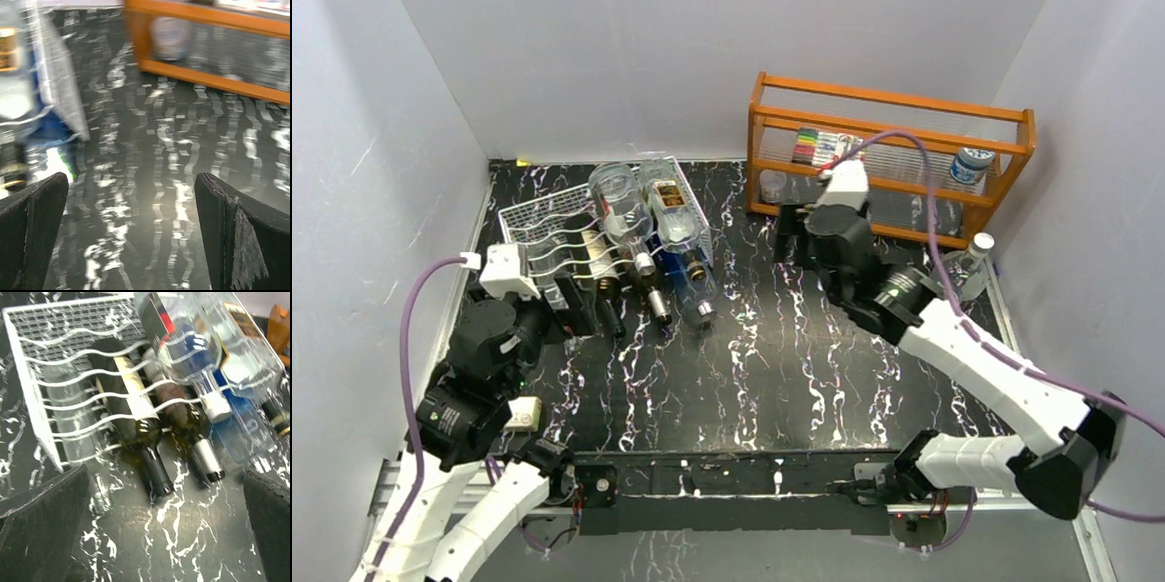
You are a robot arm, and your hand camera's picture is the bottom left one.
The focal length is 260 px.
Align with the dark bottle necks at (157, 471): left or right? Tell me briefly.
Left, no doubt.
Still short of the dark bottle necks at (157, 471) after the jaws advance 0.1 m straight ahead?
yes
